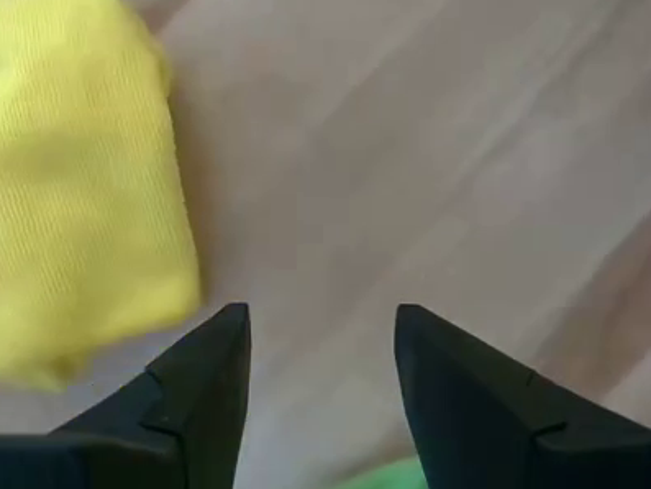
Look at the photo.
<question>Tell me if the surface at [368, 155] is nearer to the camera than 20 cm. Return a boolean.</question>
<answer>false</answer>
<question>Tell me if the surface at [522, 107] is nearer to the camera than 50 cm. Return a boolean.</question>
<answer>true</answer>
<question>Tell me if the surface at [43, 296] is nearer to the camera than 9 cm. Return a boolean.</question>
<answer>false</answer>
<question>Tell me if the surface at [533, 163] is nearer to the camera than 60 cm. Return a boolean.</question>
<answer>true</answer>
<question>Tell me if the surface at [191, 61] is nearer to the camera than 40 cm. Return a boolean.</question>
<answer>true</answer>
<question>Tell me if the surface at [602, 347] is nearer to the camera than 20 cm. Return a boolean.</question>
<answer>false</answer>
